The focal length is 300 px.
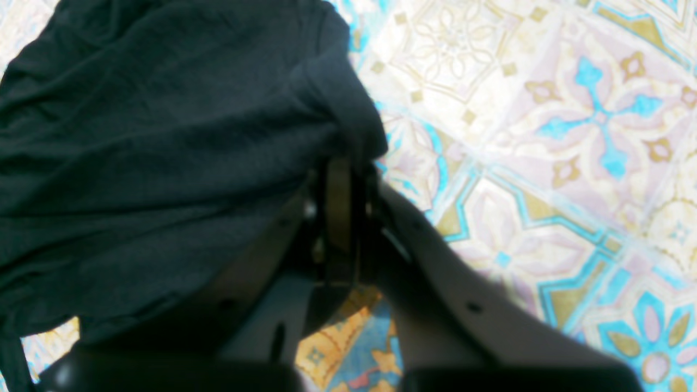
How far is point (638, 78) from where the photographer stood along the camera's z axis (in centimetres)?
15.1

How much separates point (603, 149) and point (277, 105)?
0.587ft

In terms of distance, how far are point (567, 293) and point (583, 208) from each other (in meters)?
0.045

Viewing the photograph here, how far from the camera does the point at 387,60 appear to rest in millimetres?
191

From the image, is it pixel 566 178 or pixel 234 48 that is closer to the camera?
pixel 566 178

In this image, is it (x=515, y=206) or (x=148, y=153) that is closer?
(x=515, y=206)

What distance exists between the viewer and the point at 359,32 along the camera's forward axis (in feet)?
0.648

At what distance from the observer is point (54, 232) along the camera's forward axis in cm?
22.3

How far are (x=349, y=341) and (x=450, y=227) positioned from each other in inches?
3.72

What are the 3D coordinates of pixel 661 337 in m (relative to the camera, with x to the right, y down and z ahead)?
(0.152, 0.069, 0.142)

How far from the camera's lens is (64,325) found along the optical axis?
0.229m

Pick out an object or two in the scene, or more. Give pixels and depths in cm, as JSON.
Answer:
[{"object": "t-shirt", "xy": [164, 136], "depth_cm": 19.8}, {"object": "table", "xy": [544, 136], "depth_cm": 16.2}]

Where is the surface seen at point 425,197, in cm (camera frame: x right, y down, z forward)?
(4.6, 0.1, 17.9)

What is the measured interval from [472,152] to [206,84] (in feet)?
0.603

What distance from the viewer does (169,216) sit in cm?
20.3

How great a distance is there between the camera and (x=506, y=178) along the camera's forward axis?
166 mm

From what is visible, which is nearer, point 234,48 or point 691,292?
point 691,292

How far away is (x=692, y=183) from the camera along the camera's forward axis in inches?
5.57
